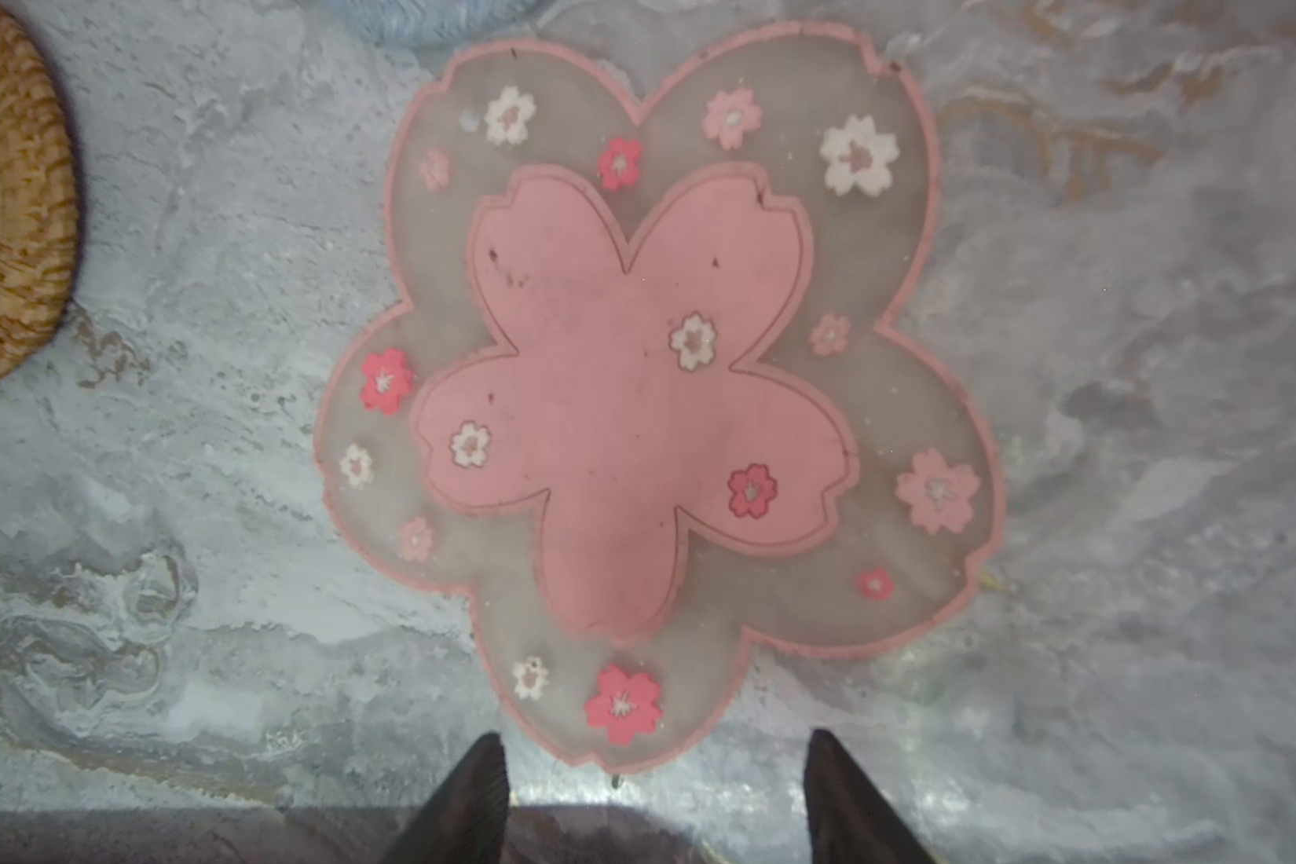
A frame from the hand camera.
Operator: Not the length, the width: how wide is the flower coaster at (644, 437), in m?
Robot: About 0.14 m across.
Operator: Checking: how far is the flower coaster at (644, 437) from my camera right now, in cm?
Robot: Around 12 cm.
